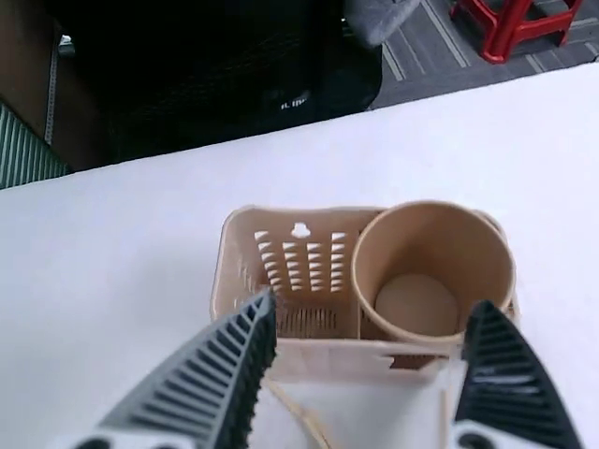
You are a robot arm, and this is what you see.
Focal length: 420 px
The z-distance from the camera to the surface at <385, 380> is 32.6 cm.
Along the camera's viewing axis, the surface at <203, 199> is 43.4 cm out.
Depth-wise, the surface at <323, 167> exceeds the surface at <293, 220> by 17.6 cm.
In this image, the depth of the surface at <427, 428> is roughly 31.4 cm.
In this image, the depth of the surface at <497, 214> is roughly 38.8 cm.
